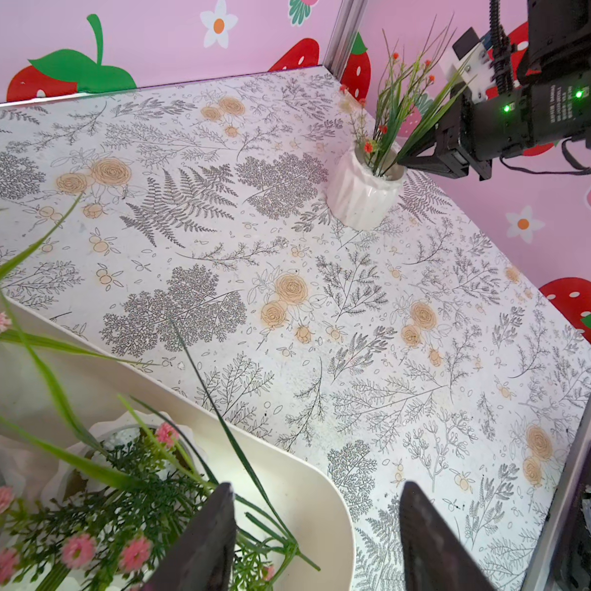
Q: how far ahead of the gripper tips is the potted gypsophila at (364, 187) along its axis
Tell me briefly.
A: The axial distance from the jaws to the potted gypsophila at (364, 187) is 37.2 cm.
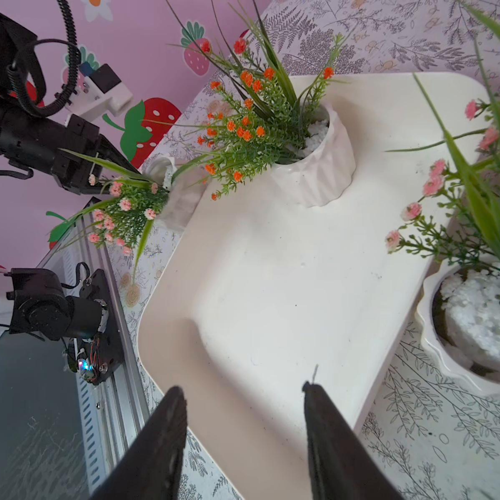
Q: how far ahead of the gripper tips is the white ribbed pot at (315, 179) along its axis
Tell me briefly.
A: The axial distance from the jaws to the white ribbed pot at (315, 179) is 23.7 cm.
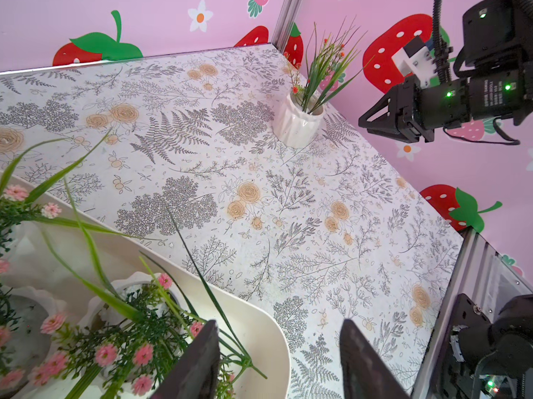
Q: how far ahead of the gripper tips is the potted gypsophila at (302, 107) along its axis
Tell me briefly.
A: The axial distance from the jaws to the potted gypsophila at (302, 107) is 42.1 cm.
